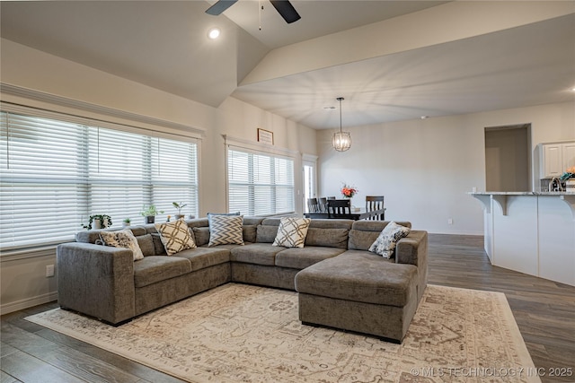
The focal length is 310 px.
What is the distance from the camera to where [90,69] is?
3725mm

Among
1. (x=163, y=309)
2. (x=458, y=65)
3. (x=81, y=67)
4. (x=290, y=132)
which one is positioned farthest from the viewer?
(x=290, y=132)

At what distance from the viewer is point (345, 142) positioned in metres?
6.14

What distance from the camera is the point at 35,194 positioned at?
3307mm

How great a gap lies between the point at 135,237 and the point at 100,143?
135cm

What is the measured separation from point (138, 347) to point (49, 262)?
192cm

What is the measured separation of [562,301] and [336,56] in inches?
151

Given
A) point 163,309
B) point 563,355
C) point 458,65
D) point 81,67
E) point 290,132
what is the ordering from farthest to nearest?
point 290,132 → point 458,65 → point 81,67 → point 163,309 → point 563,355

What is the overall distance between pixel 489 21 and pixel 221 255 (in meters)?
4.08

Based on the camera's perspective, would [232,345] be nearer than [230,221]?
Yes

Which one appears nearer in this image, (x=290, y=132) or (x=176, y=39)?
(x=176, y=39)

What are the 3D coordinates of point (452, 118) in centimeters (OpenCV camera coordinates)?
(394, -174, 743)

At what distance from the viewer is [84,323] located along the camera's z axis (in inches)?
108

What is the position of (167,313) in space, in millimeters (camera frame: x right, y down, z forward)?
(-1131, 1153, 2936)

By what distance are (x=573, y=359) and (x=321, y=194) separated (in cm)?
725

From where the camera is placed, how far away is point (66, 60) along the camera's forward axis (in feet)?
11.5

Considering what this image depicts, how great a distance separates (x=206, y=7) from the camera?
3.65 meters

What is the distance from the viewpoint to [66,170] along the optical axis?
353 centimetres

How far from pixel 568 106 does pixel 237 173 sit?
6920 millimetres

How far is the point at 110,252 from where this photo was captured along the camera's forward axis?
2668 mm

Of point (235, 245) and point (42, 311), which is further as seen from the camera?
point (235, 245)

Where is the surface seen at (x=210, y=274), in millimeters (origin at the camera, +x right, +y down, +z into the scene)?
(-889, 957, 3602)

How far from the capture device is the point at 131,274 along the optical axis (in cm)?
276
